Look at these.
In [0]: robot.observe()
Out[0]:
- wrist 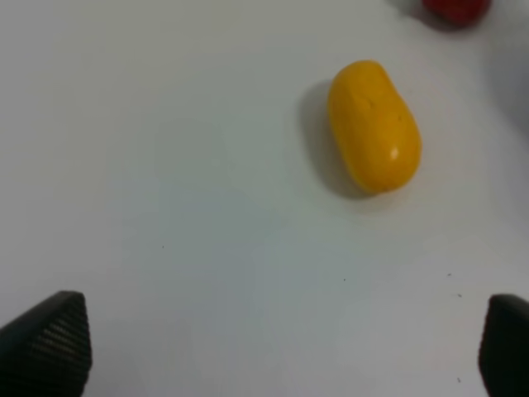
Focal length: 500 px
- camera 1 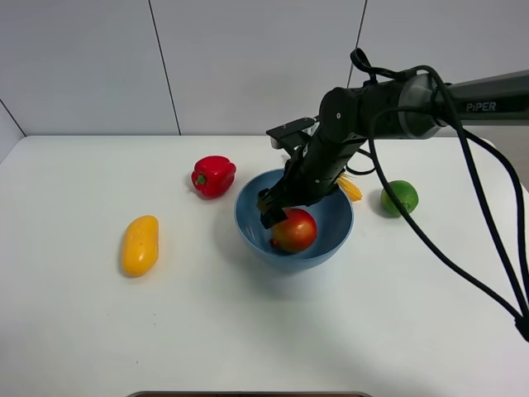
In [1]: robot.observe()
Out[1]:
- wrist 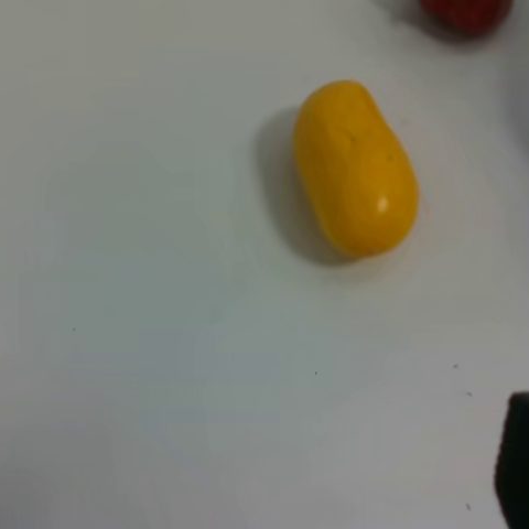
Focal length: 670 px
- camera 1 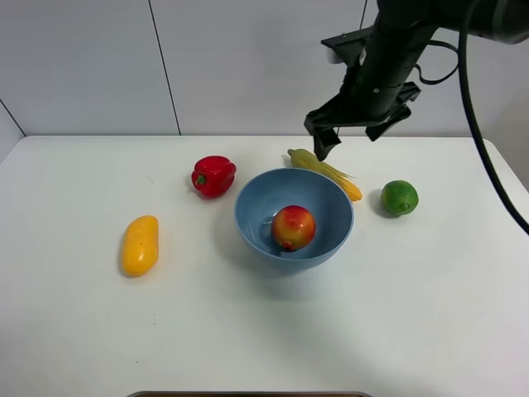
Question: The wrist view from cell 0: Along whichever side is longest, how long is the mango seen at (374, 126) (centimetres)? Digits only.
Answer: 10.3

